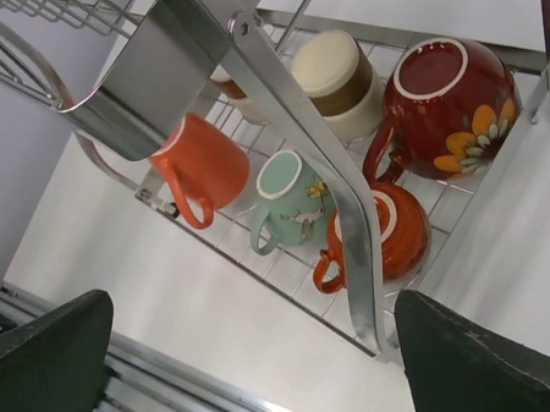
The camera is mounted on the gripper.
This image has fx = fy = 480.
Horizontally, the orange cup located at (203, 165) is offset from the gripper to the left.
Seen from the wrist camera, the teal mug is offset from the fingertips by 3.2 cm to the right.
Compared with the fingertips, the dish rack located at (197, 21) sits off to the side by 1.5 cm to the left.
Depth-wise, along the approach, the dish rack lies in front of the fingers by 5.4 cm.
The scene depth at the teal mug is 42.4 cm.
